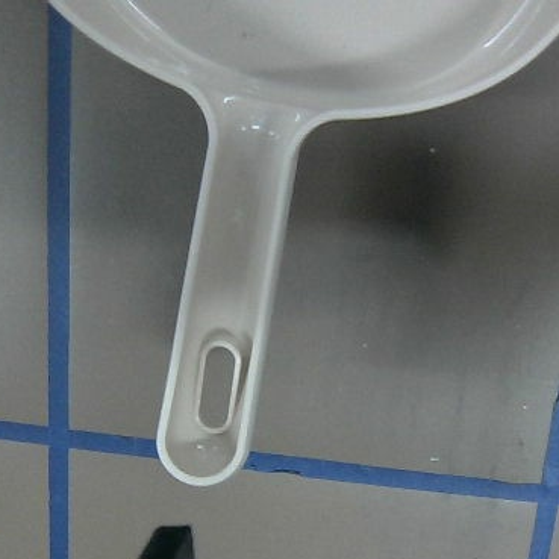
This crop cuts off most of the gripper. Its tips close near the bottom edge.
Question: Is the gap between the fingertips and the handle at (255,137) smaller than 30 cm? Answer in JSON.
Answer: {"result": true}

